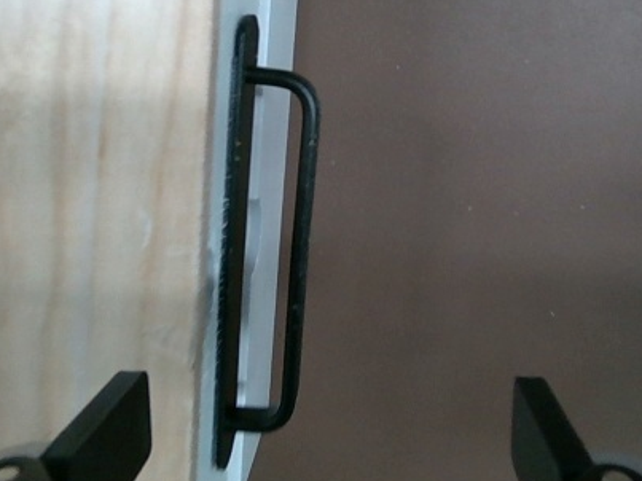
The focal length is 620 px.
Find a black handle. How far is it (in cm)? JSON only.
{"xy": [233, 418], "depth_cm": 25.2}
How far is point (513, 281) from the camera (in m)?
0.439
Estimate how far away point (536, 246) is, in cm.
43.4
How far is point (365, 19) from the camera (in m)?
0.405
